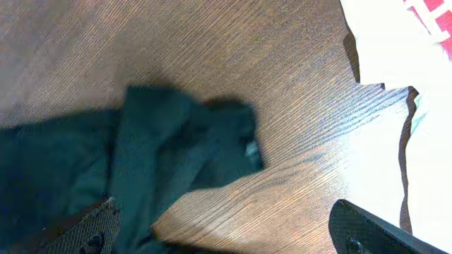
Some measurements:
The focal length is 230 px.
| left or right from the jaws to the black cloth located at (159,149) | left |
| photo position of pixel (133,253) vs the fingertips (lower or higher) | lower |
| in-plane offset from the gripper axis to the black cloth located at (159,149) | 3.4 inches left; 3.2 inches down |
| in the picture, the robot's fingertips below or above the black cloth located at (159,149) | below |
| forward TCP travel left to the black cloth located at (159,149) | 7.5 inches |
